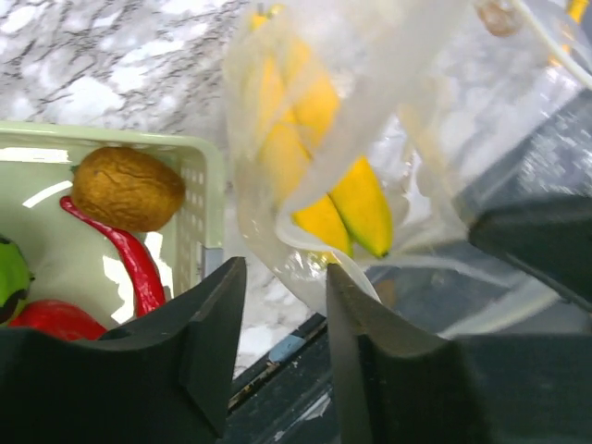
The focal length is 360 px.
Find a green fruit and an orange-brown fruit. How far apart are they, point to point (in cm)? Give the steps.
Green fruit: at (15, 275), depth ≈ 20.1 cm
Orange-brown fruit: at (124, 189), depth ≈ 22.4 cm
Gap across the image ≈ 7.1 cm
Depth gap = 22.4 - 20.1 = 2.3 cm
Distance = √(gap across the image² + depth gap²) = √(7.1² + 2.3²) = 7.5 cm
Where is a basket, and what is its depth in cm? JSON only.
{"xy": [79, 270], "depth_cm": 25.8}
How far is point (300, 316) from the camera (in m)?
0.361
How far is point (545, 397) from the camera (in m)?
0.030
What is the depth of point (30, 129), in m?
0.167
